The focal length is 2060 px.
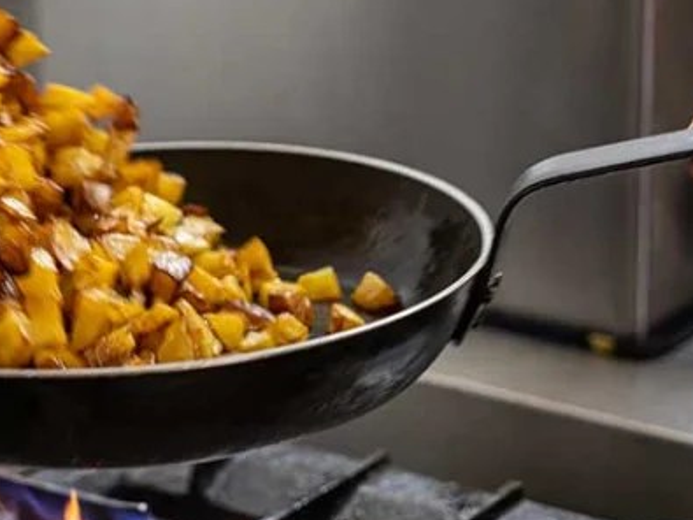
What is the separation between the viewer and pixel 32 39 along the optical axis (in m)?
0.82

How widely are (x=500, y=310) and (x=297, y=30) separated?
0.63ft

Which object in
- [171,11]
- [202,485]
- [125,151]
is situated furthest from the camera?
[171,11]

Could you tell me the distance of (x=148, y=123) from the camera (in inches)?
48.5

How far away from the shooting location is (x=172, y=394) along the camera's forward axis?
711 mm

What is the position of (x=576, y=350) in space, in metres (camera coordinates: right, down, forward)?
(0.12, 0.05, 1.12)

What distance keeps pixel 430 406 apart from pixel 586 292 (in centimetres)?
11

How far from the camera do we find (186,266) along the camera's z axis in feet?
2.65

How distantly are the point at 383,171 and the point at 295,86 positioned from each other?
0.25 metres

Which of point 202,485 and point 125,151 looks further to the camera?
point 202,485

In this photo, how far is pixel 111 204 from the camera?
0.82 metres

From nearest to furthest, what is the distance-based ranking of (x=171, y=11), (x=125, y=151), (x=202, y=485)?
1. (x=125, y=151)
2. (x=202, y=485)
3. (x=171, y=11)

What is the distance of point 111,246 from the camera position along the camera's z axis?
79cm

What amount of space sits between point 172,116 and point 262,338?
0.44 metres

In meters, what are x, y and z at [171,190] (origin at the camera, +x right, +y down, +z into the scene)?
(-0.07, -0.03, 0.88)

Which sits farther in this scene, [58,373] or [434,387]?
[434,387]

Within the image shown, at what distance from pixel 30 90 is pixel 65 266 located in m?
0.09

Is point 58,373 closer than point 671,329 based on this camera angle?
Yes

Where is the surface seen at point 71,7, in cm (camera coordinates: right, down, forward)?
(-17, -15, 124)

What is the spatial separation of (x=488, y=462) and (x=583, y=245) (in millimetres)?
129

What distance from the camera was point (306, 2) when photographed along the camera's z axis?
1149 mm

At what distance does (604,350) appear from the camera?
1109 mm

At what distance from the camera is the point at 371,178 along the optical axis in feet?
3.04
